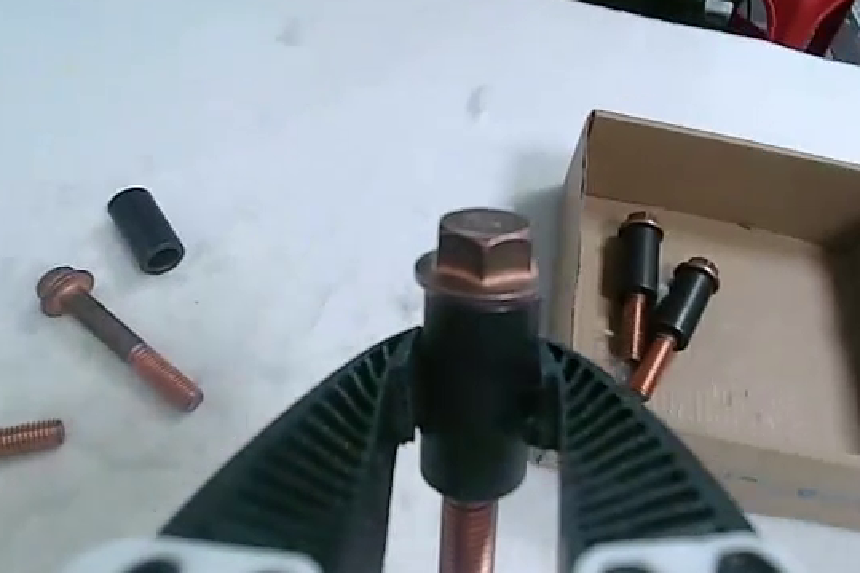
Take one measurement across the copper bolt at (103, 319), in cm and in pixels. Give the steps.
Real size ≈ 7.2 cm
Edge pixels: (44, 276), (200, 389)
Size in the image = √((200 - 44)² + (389 - 276)²) = 193 px
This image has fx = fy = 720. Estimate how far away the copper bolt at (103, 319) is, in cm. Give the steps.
Distance = focal length × real size / size in the image = 720 × 7.2 / 193 = 26.9 cm
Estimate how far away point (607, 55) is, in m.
0.42
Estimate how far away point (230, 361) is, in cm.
26.9
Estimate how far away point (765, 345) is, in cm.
31.0
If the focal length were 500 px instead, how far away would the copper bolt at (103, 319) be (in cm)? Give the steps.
Distance = focal length × real size / size in the image = 500 × 7.2 / 193 = 18.7 cm
